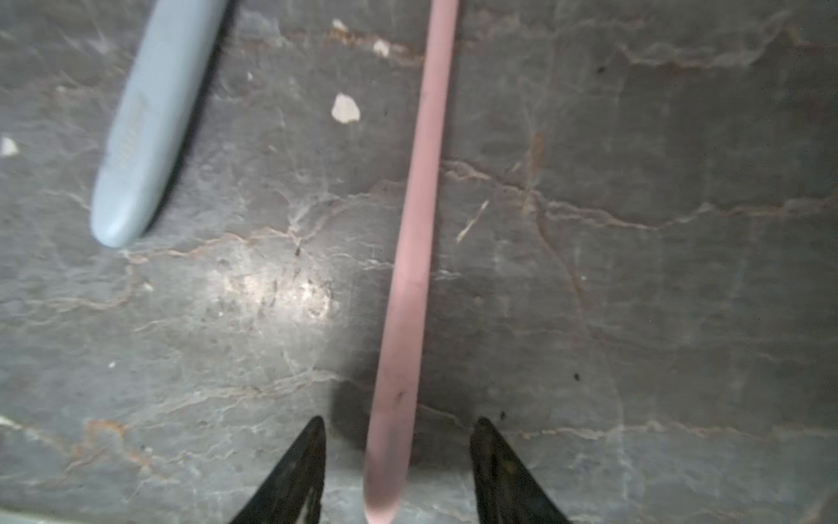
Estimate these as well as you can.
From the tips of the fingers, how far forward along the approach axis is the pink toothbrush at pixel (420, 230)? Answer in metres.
The pink toothbrush at pixel (420, 230) is 0.015 m ahead.

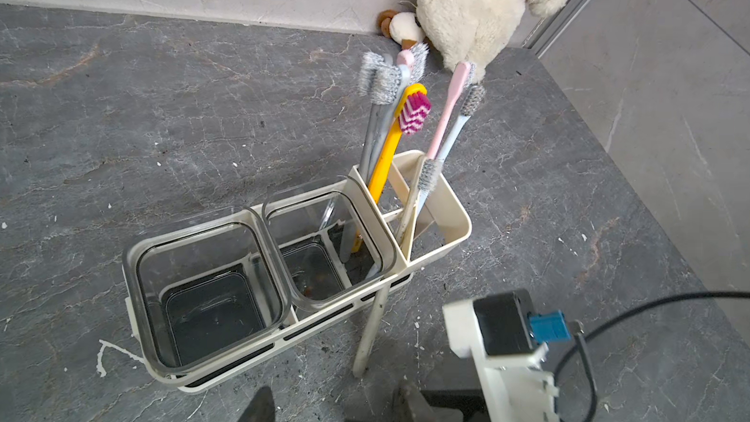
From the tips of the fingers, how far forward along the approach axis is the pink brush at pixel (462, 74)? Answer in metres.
The pink brush at pixel (462, 74) is 0.176 m ahead.

